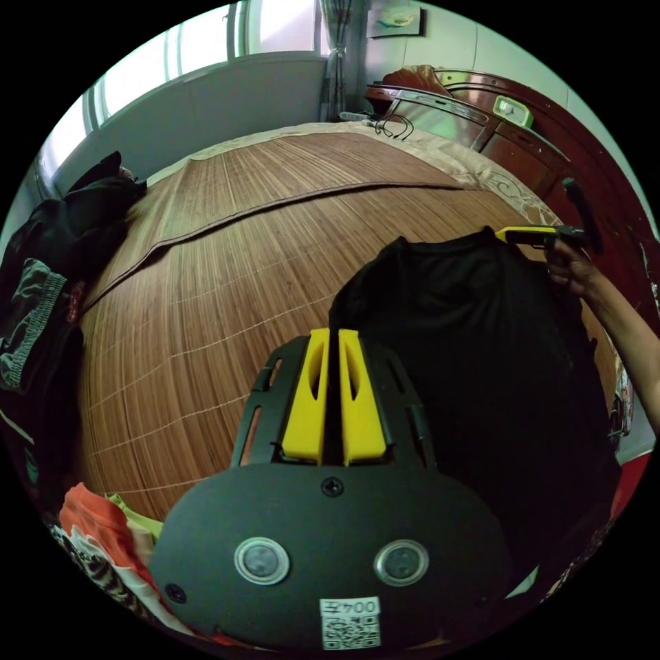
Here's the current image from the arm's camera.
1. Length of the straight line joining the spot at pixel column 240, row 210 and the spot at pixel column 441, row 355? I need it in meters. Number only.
0.359
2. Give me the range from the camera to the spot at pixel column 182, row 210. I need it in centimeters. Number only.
27.6
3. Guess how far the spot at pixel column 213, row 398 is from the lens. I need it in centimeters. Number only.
15.4
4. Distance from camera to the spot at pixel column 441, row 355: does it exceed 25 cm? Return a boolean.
false
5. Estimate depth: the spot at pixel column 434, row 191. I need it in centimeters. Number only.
34.0
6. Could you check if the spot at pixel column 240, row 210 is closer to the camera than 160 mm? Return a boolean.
false
